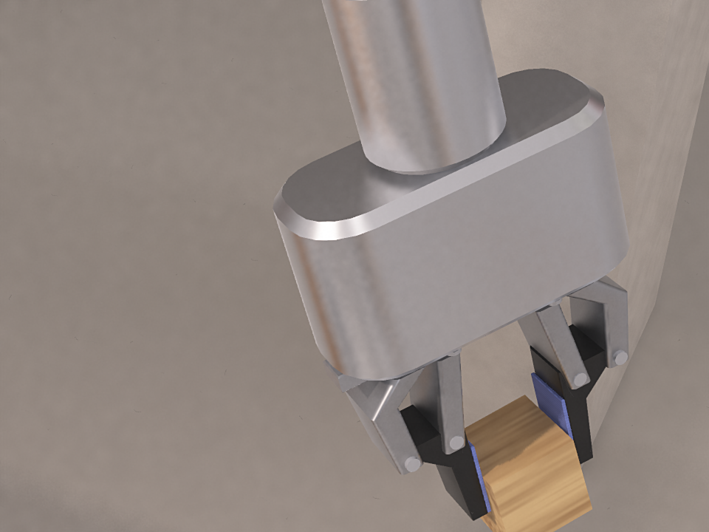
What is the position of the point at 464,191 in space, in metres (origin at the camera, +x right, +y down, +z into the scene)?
(0.029, -0.020, 0.421)

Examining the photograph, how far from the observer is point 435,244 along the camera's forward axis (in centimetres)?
42.4

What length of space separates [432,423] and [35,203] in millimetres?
1704

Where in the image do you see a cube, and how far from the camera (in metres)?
(528, 470), 0.484 metres

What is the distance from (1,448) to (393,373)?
1.409m

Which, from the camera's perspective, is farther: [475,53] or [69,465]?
[69,465]

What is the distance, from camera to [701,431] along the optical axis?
183.8 cm

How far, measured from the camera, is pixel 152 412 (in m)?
1.826

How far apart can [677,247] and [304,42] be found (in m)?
0.694

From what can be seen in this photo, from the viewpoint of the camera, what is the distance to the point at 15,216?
6.855 feet

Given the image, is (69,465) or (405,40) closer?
(405,40)

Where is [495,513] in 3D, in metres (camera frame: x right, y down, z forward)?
(0.044, 0.078, 0.492)

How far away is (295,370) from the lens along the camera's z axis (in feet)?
6.195

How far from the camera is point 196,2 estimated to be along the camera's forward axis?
2.517 metres

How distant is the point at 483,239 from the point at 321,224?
4.6 cm

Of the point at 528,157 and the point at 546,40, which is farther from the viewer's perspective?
the point at 546,40

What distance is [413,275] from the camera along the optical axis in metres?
0.425

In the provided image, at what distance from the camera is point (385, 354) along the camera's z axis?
43.4 centimetres
